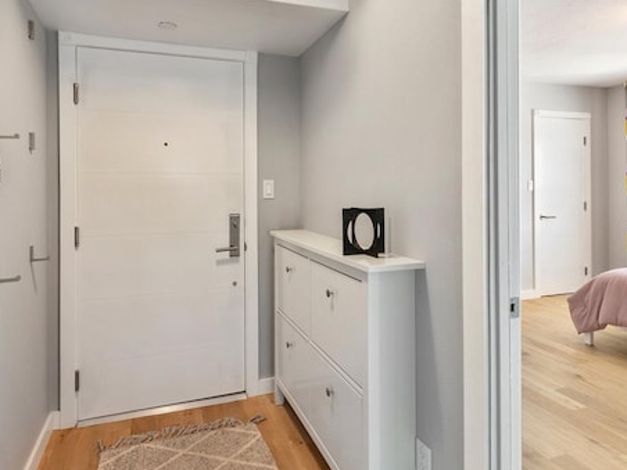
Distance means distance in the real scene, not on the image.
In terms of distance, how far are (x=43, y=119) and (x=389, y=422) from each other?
7.26ft

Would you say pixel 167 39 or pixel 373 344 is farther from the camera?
pixel 167 39

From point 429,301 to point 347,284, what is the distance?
30 centimetres

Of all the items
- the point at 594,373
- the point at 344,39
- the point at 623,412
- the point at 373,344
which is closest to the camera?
the point at 373,344

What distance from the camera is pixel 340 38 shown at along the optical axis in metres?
2.21

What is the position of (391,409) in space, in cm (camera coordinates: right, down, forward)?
(28, 63, 161)

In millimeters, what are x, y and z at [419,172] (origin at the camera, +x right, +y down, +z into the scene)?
(392, -235, 1610)

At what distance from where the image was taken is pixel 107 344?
2476 millimetres

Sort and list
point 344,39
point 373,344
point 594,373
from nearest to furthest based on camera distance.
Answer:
point 373,344 < point 344,39 < point 594,373

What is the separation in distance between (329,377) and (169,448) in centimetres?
98

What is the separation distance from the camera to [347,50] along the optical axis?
2.14m

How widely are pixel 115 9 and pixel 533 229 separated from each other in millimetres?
4711

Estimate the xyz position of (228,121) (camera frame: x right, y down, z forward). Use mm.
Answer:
(-537, -714, 2641)

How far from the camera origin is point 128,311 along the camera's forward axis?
8.23 ft

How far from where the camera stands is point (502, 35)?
1.30m

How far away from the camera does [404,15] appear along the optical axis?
1657 millimetres

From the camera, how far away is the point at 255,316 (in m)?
2.78

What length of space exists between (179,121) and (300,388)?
5.51 ft

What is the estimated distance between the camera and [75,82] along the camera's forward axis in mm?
2306

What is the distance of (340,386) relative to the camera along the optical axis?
5.83 ft

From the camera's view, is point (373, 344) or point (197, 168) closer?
point (373, 344)

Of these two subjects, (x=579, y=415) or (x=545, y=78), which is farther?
(x=545, y=78)

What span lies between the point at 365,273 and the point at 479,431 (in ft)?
1.92
